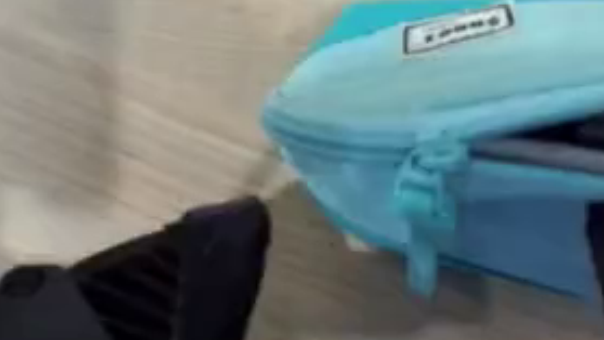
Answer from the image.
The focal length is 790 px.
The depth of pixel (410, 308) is 10.6 inches.
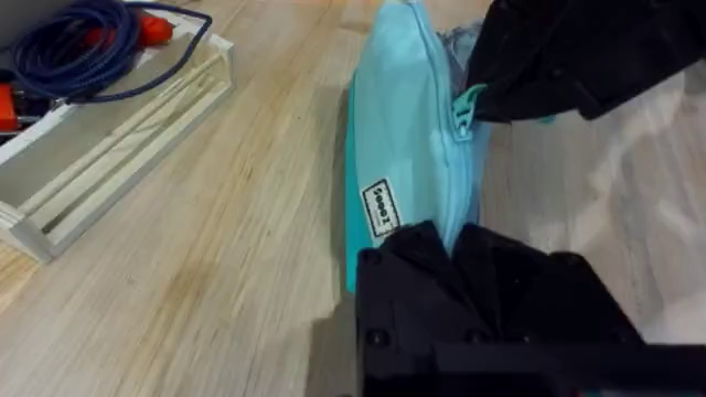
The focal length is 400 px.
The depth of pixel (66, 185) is 9.7 inches.
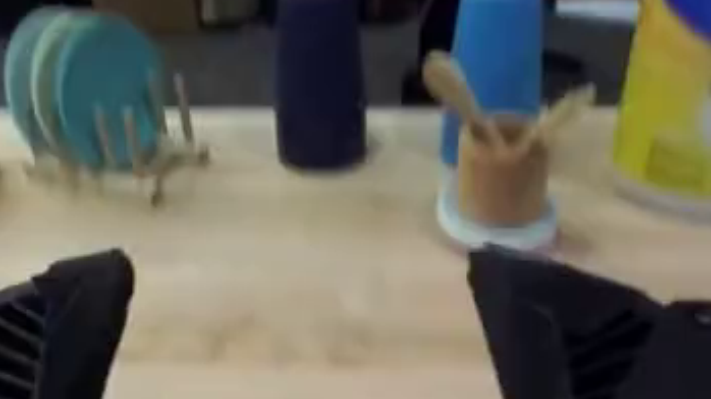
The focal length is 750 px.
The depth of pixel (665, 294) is 18.5 inches.
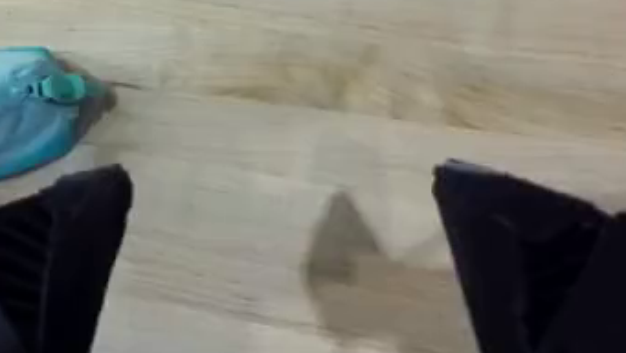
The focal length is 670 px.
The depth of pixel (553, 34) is 15.8 inches.
